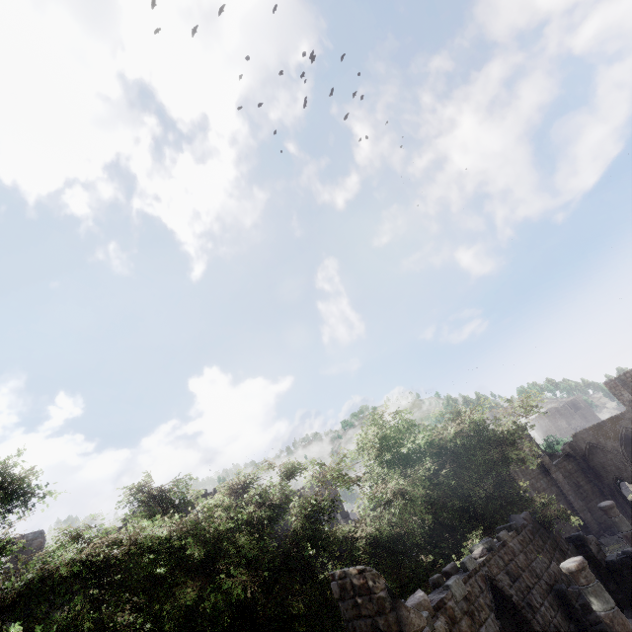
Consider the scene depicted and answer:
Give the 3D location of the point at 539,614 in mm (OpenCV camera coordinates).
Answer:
(6862, 9165, 9695)

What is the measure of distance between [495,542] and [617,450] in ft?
125

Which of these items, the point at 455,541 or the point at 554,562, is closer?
the point at 554,562

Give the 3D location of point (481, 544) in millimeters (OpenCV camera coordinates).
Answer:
(5578, 7709, 10656)

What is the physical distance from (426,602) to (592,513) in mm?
40931

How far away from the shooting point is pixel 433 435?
1389 centimetres

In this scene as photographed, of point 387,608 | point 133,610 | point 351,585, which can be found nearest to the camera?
point 387,608

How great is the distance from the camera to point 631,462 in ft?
116

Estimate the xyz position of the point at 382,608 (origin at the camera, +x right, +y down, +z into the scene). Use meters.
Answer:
(1.35, 5.93, 6.40)

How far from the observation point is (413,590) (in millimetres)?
11828

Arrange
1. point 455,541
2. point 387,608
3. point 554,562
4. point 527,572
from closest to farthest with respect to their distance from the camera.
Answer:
point 387,608
point 527,572
point 554,562
point 455,541

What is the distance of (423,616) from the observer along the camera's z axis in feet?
21.3

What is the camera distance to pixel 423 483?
43.8 feet

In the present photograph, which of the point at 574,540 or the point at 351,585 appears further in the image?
the point at 574,540

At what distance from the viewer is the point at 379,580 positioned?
6723 millimetres

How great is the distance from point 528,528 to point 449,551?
3.76 m

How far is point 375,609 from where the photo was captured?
6488 mm

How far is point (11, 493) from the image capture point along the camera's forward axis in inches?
278

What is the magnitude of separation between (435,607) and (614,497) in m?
43.6

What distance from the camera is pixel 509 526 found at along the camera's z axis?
12.3 metres

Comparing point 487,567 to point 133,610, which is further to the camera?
point 487,567

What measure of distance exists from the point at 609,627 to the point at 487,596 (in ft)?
8.56

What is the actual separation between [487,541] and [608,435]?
39.3 m
